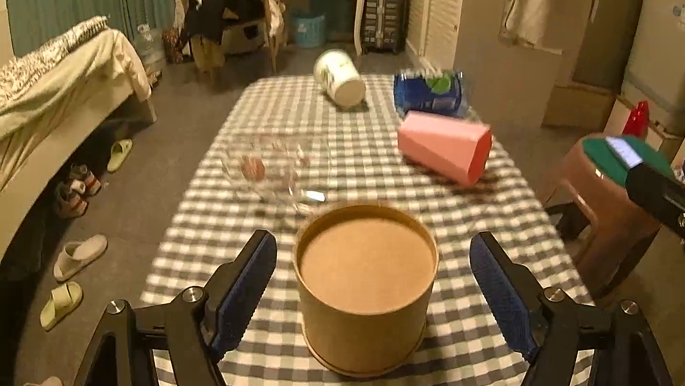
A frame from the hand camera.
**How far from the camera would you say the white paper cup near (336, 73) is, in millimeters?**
438

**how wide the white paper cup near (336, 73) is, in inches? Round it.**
2

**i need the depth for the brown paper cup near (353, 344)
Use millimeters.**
129

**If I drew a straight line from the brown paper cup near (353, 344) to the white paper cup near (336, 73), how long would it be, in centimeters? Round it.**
38

